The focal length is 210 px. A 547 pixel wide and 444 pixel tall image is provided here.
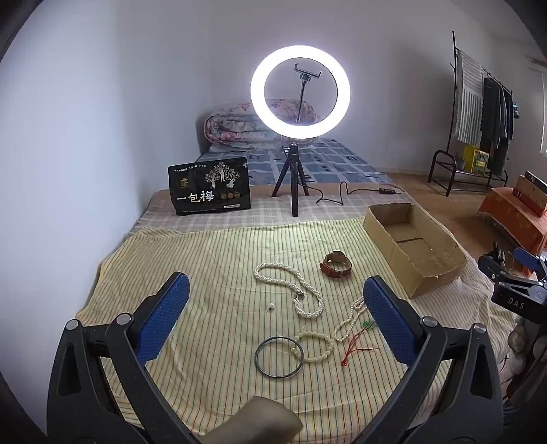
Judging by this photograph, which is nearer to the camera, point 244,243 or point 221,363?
point 221,363

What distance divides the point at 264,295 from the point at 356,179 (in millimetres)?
706

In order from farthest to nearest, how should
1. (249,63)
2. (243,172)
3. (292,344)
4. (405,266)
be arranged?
(249,63) > (243,172) > (405,266) > (292,344)

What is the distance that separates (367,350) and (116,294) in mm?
473

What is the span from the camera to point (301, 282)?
38.0 cm

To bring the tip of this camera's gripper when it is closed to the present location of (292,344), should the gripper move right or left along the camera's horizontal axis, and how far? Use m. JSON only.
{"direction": "right", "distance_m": 0.028}

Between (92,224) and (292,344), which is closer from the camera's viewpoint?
(292,344)

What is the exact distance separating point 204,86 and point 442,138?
7.933 ft

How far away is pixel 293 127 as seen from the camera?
524 millimetres

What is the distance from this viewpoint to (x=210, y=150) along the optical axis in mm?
1242

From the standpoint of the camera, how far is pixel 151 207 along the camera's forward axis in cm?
61.9

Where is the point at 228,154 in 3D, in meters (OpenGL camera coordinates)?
(-0.276, 0.366, -1.211)

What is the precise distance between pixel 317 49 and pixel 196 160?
99.8 cm

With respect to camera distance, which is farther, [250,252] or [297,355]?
[250,252]

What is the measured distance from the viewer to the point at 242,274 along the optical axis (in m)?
0.400

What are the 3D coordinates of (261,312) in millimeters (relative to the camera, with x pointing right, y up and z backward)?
(-22, -162, -326)

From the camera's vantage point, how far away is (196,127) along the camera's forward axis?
1.165m

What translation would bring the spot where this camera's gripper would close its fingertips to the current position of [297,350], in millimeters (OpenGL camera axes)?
(35, -165, -135)

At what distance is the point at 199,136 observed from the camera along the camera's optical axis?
1233 millimetres

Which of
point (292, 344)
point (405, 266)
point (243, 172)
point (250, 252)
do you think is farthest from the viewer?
point (243, 172)

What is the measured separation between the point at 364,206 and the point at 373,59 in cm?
163.0

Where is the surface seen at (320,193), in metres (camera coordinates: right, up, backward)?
(0.160, 0.076, -0.710)

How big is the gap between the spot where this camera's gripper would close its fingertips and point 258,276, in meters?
0.275

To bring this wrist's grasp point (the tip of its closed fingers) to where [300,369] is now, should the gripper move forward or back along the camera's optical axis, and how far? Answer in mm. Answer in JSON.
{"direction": "forward", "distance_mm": 107}

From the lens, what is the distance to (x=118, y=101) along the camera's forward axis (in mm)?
397

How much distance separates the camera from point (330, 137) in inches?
68.06

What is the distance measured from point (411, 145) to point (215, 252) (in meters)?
2.174
